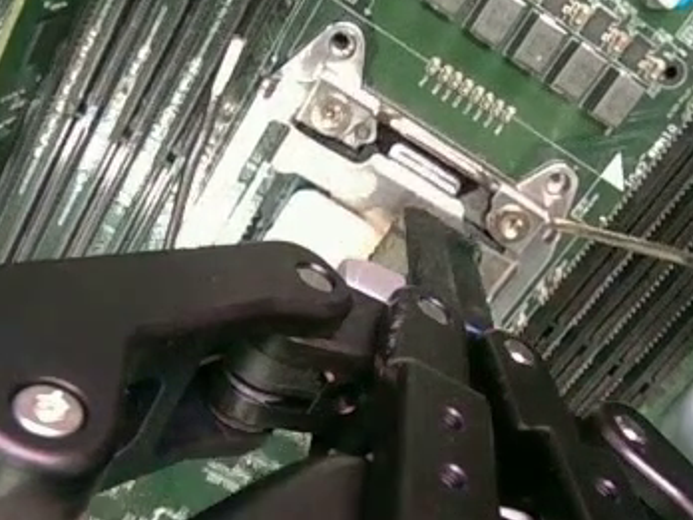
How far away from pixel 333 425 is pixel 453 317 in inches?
1.17

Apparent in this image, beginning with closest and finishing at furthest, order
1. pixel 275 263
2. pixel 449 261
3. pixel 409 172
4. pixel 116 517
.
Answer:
pixel 275 263, pixel 449 261, pixel 409 172, pixel 116 517

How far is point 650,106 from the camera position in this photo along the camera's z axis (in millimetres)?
173

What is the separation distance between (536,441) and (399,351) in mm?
22

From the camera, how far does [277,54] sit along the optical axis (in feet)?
0.56

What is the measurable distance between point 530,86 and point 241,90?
6.2 centimetres

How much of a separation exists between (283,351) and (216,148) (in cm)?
8.1

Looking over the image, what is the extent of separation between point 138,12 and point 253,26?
2.3cm

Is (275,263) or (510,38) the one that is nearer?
(275,263)

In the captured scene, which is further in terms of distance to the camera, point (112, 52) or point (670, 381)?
point (670, 381)

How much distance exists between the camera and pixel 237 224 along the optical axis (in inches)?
7.16

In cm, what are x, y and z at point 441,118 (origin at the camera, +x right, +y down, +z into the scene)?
(2.1, -3.1, 17.5)

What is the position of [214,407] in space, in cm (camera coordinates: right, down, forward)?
(-1.8, 2.0, 10.9)

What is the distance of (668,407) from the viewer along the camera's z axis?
0.20m

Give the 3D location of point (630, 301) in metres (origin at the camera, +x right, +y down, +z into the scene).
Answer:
(0.069, 0.010, 0.188)

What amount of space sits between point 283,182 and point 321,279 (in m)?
0.07

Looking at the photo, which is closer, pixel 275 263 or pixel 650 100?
pixel 275 263

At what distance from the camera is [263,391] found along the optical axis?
0.11 metres

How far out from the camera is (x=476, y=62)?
0.557ft

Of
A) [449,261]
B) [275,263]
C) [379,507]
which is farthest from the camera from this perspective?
[449,261]

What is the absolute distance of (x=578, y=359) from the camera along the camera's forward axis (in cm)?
19.6

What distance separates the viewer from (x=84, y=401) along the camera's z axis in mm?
71

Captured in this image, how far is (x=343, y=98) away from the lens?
0.555ft
